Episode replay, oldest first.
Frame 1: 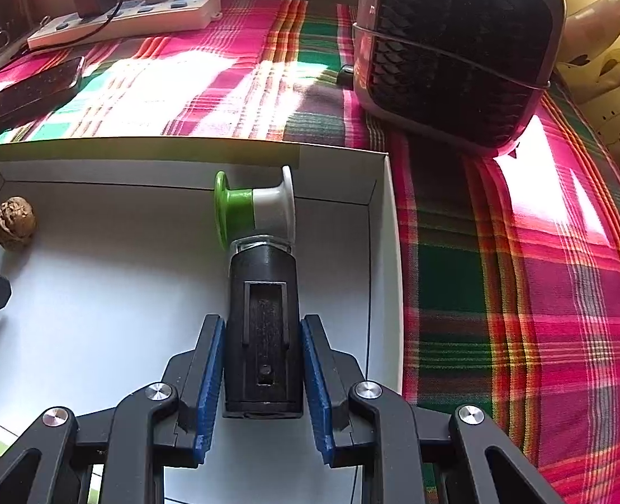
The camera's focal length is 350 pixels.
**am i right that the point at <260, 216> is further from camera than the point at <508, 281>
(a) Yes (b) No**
(b) No

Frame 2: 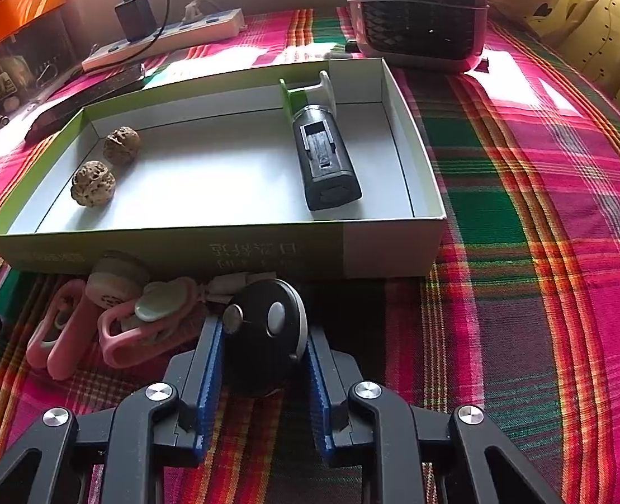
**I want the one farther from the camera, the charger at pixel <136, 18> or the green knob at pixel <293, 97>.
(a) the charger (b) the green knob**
(a) the charger

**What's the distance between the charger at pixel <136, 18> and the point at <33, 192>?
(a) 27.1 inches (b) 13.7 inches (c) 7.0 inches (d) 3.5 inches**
(b) 13.7 inches

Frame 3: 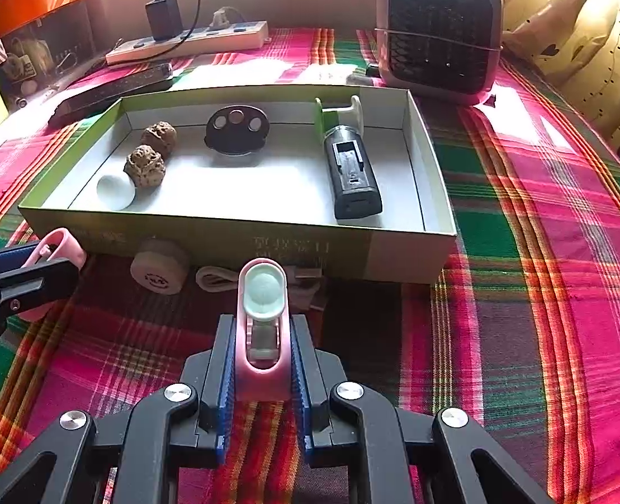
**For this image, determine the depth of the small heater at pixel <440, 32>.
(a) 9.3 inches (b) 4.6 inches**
(a) 9.3 inches

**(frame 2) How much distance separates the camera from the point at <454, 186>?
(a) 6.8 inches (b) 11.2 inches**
(a) 6.8 inches

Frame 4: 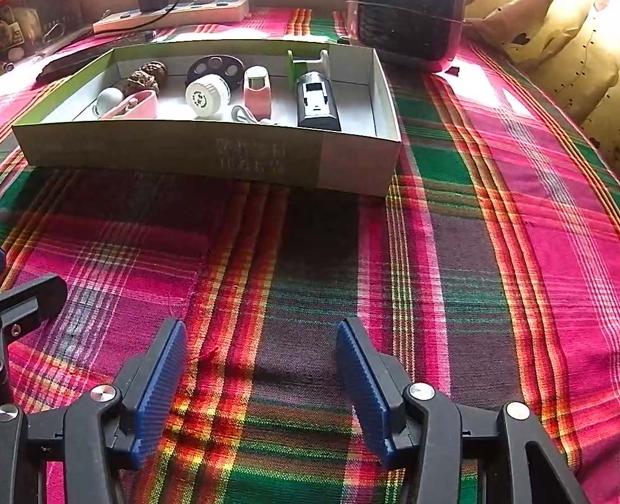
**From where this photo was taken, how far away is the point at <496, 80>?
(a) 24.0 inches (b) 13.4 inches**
(b) 13.4 inches

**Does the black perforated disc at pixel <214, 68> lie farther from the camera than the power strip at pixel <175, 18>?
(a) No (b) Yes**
(a) No

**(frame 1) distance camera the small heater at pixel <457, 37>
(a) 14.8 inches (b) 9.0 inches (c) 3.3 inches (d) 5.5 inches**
(d) 5.5 inches

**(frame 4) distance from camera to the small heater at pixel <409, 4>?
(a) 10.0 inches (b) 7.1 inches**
(a) 10.0 inches

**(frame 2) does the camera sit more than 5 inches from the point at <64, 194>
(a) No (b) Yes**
(b) Yes

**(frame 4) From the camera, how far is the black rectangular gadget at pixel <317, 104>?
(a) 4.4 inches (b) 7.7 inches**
(b) 7.7 inches

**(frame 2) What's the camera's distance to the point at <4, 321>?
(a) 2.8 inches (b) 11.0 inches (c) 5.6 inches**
(c) 5.6 inches

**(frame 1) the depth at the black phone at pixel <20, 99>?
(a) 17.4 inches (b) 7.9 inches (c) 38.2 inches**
(b) 7.9 inches

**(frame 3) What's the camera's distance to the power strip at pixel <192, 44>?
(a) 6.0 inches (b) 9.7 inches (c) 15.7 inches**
(c) 15.7 inches

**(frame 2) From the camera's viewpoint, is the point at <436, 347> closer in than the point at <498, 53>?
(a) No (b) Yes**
(b) Yes

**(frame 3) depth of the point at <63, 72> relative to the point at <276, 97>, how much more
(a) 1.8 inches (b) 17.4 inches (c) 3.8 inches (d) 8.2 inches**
(d) 8.2 inches

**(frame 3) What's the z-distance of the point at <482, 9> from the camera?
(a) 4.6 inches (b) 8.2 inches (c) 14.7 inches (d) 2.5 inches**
(b) 8.2 inches

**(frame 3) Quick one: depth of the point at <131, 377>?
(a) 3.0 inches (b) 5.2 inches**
(b) 5.2 inches

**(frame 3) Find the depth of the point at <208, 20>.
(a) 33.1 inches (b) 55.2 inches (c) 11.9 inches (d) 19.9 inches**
(d) 19.9 inches

